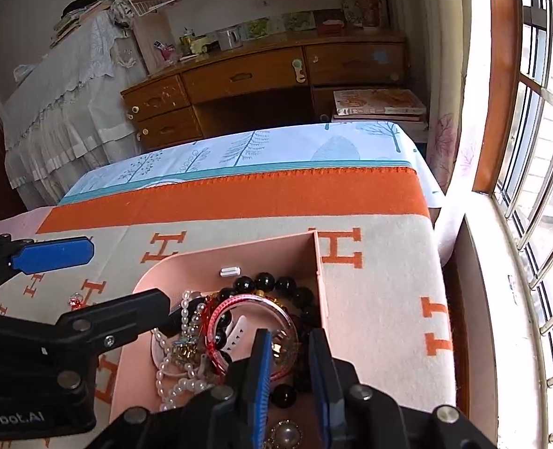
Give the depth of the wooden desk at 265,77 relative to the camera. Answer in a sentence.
The depth of the wooden desk at 265,77 is 95.5 cm.
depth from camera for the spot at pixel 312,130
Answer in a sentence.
As far as I can tell, the spot at pixel 312,130 is 41.0 cm from the camera.
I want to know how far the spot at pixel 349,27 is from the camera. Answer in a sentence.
The camera is separated from the spot at pixel 349,27 by 97.8 cm.
